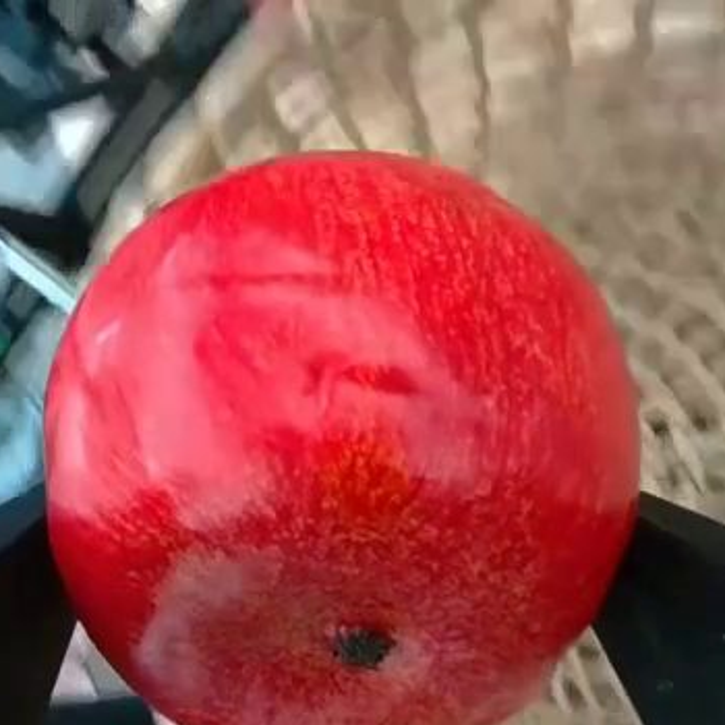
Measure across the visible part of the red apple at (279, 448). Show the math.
Actual size ≈ 7.0 cm
Edges: (46, 448), (639, 448)
Size in pixels = 639 − 46 = 593 px
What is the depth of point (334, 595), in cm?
7.2
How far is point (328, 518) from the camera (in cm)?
6.7
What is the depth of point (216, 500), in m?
0.068
